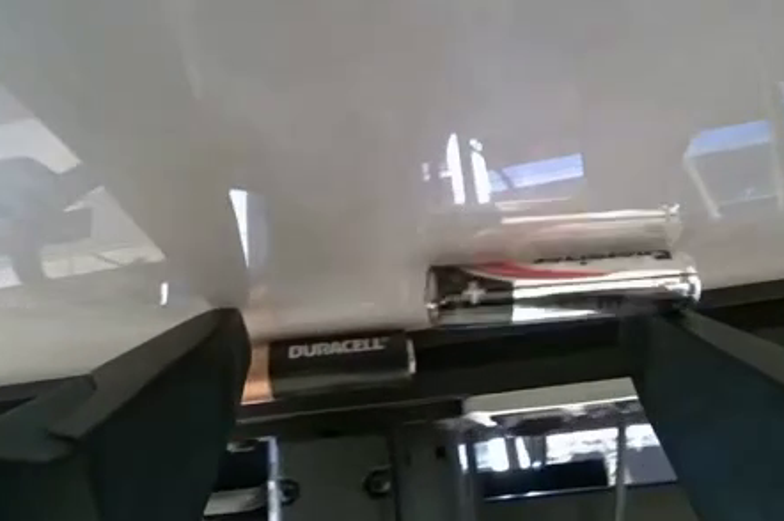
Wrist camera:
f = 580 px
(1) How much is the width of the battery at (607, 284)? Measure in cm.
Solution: It measures about 1.1 centimeters.
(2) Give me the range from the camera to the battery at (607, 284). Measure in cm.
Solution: The camera is 9.3 centimeters from the battery at (607, 284).
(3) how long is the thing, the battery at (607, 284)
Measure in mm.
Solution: Looks like 44 millimeters.
